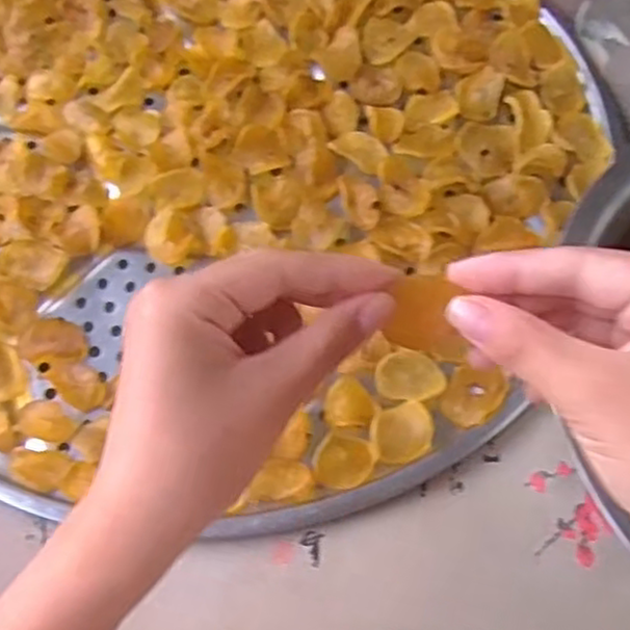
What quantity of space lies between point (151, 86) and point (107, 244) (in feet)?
0.422

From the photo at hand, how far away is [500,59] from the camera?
52.8 cm

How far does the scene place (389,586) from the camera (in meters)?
0.364

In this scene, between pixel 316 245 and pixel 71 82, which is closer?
pixel 316 245

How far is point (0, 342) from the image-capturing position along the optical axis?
0.425 metres

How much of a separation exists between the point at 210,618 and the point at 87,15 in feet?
1.436

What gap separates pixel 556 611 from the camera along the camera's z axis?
1.162 ft

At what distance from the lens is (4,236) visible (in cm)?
46.2

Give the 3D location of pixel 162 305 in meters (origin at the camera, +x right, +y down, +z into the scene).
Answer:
(-0.047, -0.002, 0.227)

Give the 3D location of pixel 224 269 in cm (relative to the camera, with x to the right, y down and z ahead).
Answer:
(-2.9, -1.3, 23.3)

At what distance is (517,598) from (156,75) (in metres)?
0.412

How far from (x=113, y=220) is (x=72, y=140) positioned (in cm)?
7.6

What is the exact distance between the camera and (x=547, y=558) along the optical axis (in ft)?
1.205

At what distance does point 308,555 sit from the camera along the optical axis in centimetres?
36.8

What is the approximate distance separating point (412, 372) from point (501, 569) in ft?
0.380

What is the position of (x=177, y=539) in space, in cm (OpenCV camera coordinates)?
(-4.4, 7.1, 22.3)

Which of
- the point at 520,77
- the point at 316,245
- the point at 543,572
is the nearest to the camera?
the point at 543,572

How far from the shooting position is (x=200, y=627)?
0.349 meters

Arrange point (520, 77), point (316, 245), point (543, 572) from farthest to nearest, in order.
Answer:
point (520, 77) → point (316, 245) → point (543, 572)

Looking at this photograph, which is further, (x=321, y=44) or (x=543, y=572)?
(x=321, y=44)

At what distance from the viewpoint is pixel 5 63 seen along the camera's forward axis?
54.0 cm

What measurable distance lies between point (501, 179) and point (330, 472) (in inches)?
8.63

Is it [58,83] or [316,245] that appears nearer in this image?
[316,245]
